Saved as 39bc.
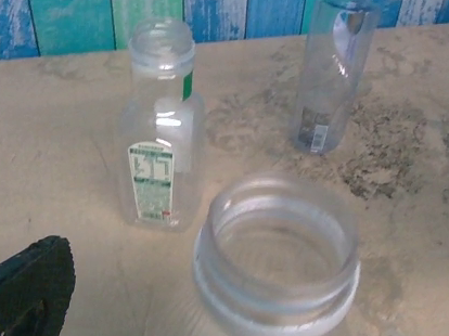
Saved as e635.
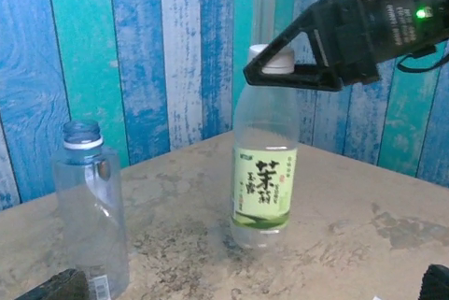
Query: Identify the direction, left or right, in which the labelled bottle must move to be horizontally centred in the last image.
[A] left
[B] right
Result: [B] right
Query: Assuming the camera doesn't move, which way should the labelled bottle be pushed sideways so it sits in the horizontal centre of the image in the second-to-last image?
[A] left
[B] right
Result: [A] left
